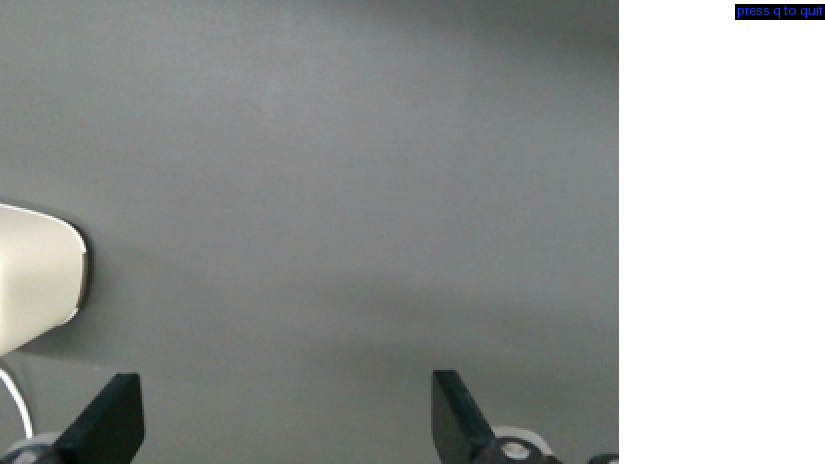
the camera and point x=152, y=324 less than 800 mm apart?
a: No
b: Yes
b
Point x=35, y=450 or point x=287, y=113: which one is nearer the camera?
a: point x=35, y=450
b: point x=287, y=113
a
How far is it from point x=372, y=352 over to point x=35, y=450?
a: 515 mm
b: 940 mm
a
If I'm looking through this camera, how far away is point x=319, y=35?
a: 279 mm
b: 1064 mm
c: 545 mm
c
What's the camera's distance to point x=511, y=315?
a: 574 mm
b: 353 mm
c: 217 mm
a
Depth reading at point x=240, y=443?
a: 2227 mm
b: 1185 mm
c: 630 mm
c
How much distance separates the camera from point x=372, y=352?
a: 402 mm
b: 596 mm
b
